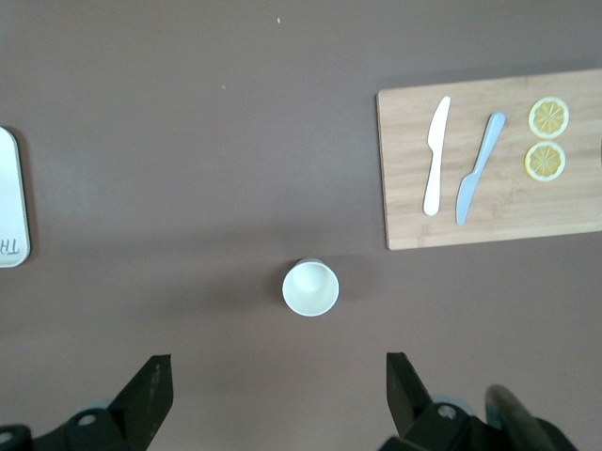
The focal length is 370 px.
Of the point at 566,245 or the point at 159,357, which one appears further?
the point at 566,245

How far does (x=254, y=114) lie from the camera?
1.819 ft

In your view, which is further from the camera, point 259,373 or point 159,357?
point 259,373

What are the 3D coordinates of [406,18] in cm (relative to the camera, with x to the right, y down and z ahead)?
(15.5, -31.2, 53.8)

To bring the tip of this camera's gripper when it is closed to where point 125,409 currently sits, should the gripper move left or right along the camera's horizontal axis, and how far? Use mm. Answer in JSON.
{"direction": "left", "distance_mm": 45}

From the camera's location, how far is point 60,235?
57.6 cm

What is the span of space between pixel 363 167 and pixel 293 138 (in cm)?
11.6

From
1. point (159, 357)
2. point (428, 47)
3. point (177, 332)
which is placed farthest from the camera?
point (177, 332)

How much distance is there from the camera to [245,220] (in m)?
0.572

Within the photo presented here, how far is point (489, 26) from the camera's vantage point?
1.765ft

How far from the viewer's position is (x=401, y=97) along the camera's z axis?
54.1 cm

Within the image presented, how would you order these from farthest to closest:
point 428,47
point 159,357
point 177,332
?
point 177,332, point 428,47, point 159,357

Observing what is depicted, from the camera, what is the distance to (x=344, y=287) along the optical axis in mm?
582

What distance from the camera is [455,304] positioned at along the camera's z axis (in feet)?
1.909

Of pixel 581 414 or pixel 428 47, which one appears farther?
pixel 581 414

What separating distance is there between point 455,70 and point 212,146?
0.387 metres

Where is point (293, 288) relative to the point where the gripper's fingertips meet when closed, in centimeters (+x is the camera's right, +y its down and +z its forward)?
(-0.4, 3.2, 37.9)

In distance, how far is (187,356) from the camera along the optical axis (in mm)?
595

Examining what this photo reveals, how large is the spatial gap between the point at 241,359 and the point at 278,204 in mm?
262

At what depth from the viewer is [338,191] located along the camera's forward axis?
566mm

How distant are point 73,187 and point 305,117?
1.243ft

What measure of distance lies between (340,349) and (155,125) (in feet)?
1.503

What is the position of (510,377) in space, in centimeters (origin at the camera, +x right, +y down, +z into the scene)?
(34.1, 24.8, 59.4)

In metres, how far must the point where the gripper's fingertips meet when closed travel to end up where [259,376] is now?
0.476

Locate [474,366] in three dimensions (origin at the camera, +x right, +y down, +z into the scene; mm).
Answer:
(281, 230, 593)

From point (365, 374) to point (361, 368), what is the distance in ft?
0.038

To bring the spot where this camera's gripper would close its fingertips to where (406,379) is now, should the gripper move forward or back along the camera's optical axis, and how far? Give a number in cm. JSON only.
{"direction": "back", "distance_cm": 4.0}
